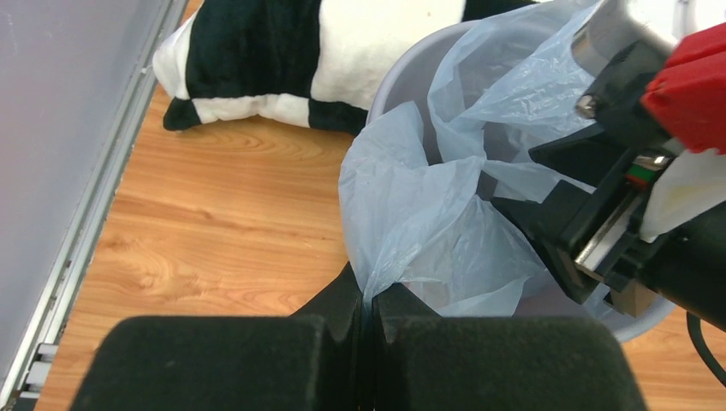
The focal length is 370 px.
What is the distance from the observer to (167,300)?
16.73 inches

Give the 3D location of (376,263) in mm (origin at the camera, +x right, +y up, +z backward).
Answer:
(2, -16, -107)

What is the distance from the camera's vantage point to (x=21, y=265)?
0.413 meters

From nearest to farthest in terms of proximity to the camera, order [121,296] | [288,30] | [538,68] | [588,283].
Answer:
1. [588,283]
2. [538,68]
3. [288,30]
4. [121,296]

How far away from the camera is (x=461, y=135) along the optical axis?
22.8 centimetres

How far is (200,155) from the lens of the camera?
488 millimetres

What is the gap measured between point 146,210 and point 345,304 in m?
0.453

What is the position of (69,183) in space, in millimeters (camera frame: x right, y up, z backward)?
(-383, 33, -466)

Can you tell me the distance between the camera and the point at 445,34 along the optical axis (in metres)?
0.265

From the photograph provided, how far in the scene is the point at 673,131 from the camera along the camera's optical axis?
0.242ft

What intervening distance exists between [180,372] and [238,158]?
1.632ft

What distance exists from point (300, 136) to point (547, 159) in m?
0.375

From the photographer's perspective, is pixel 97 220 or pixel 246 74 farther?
pixel 97 220

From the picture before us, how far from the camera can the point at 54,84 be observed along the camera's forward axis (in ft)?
1.355

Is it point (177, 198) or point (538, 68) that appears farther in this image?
point (177, 198)

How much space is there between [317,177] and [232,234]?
0.133 metres

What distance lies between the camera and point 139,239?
1.447 ft

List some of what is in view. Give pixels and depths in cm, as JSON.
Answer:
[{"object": "pale blue trash bag", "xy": [428, 213], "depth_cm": 12.6}]
